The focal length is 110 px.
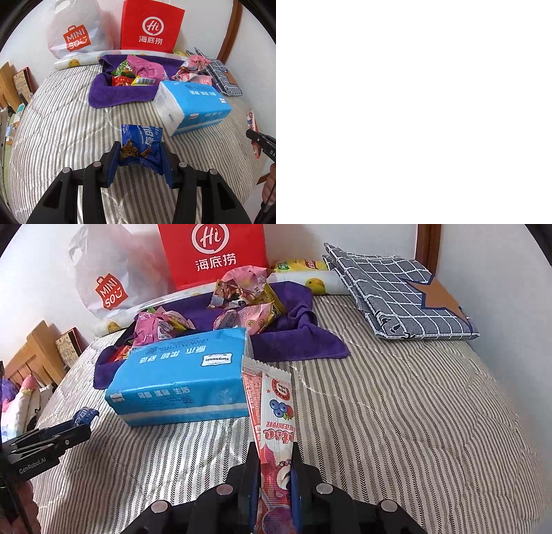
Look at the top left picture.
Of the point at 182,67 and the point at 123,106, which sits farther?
the point at 182,67

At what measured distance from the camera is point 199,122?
0.161 meters

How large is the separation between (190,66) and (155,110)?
158 millimetres

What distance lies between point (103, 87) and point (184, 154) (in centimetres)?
17.8

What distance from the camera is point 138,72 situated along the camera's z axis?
8.37 inches

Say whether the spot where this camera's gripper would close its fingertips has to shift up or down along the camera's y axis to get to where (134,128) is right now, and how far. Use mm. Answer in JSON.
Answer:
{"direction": "up", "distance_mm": 22}

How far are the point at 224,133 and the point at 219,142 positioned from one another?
0.042m

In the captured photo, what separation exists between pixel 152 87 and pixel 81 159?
6.77 inches

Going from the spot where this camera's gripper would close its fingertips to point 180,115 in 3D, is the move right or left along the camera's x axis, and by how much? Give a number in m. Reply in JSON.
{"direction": "right", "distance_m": 0.055}

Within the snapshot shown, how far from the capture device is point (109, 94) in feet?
0.594

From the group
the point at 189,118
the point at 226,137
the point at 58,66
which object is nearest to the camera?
the point at 189,118

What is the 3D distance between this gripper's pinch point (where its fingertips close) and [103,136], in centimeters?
6.4

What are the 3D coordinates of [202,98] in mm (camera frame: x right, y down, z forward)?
(105, -32, 157)

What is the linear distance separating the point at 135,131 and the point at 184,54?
533mm

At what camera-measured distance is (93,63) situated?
12.40 inches

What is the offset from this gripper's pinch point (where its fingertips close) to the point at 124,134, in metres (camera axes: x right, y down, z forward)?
(-0.017, -0.015, -0.012)

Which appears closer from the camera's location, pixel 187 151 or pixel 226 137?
pixel 187 151

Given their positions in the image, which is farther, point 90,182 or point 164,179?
point 164,179

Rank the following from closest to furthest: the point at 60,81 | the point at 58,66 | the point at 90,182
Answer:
1. the point at 90,182
2. the point at 60,81
3. the point at 58,66

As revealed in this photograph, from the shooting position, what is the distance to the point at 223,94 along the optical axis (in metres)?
0.335

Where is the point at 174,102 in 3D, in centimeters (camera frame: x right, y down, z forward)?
(5.1, -2.2, 14.8)

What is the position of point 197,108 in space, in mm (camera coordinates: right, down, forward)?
(85, -14, 141)

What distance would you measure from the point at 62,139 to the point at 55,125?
36 millimetres

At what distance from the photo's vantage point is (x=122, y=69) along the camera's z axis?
0.243 meters

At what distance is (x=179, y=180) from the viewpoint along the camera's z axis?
0.063 meters

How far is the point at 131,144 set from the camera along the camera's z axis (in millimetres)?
111

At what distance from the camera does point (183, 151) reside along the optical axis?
0.154 metres
